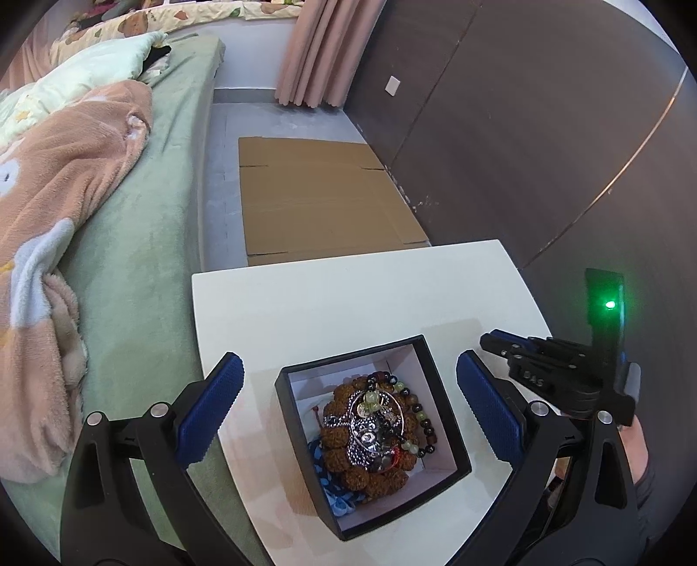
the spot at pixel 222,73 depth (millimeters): 1043
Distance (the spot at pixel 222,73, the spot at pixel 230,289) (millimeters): 1550
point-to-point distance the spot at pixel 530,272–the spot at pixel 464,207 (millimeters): 335
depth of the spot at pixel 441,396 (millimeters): 174
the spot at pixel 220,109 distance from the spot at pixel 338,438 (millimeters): 1630
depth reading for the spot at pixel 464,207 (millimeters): 864
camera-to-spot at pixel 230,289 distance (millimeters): 219
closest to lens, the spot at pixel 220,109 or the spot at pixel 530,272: spot at pixel 530,272
